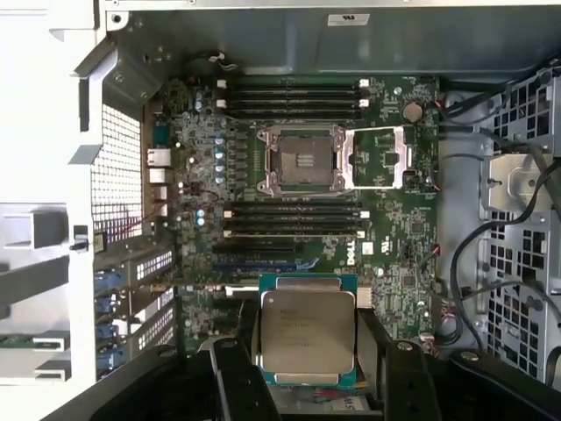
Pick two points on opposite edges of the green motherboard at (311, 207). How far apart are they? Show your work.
True size ≈ 28.0 cm
Edges: (177, 215), (435, 200)
Apparent size = √((435 − 177)² + (215 − 200)²) = 258 px
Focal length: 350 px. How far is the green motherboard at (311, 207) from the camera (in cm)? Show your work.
Depth = focal length × true size / apparent size = 350 × 28.0 / 258 = 38.0 cm
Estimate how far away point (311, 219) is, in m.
0.37
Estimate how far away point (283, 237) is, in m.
0.38
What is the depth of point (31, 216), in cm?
36.0
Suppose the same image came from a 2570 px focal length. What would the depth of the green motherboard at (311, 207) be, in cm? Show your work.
Depth = focal length × true size / apparent size = 2570 × 28.0 / 258 = 278.9 cm
